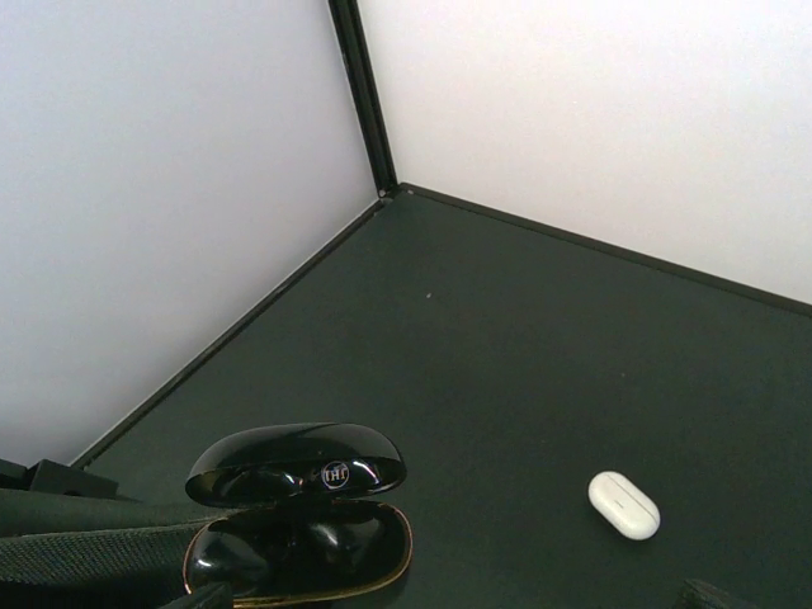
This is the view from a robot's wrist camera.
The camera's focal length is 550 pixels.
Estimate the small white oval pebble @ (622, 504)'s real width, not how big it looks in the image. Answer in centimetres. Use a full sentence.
The small white oval pebble @ (622, 504) is approximately 3.9 centimetres in width.
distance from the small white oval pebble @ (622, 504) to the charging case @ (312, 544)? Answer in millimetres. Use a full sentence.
The distance from the small white oval pebble @ (622, 504) to the charging case @ (312, 544) is 418 millimetres.
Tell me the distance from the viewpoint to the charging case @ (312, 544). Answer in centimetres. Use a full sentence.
In this image, the depth of the charging case @ (312, 544) is roughly 13.2 centimetres.
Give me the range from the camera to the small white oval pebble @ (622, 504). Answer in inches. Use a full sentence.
From where the picture was taken, the small white oval pebble @ (622, 504) is about 19.1 inches away.
